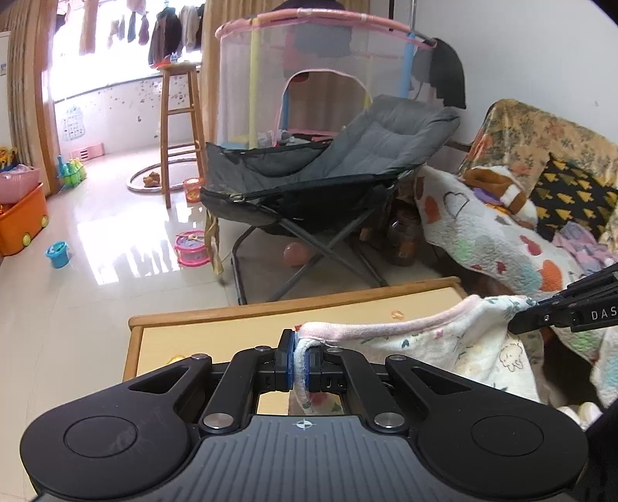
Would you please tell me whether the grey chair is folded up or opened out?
The grey chair is opened out.
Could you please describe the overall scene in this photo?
This is a home interior with a shiny tiled floor, a grey folding chair, a wooden stool and a sofa covered with patterned fabric. Colourful toys sit on the floor to the left, and clothes hang in the bright area at the back. In the foreground, black robotic grippers are holding a pale patterned cloth above a light-coloured table.
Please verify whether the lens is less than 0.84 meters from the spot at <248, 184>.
No
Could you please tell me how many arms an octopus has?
An octopus has eight arms.
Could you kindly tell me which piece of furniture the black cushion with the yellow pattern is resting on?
It is resting on the fabric-covered sofa on the right.
